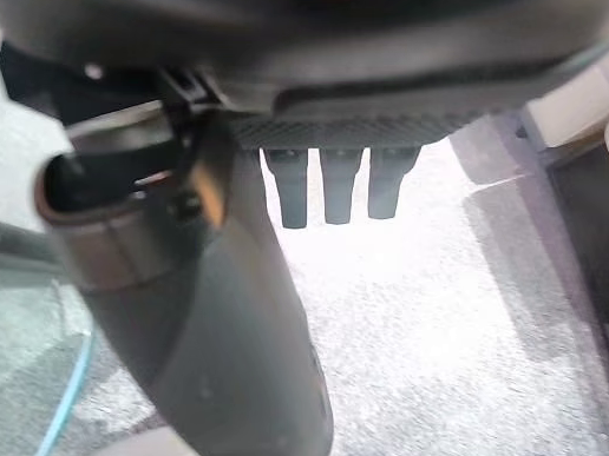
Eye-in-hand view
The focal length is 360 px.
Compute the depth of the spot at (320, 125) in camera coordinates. 67 millimeters
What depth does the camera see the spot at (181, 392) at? 70 millimeters
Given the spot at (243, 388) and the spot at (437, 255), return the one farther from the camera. The spot at (437, 255)
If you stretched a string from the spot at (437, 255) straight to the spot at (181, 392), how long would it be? 605 millimeters
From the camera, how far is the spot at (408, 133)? 72 millimeters
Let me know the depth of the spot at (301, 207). 125 millimeters
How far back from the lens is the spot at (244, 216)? 66 millimeters
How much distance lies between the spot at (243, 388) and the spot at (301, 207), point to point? 67 millimeters
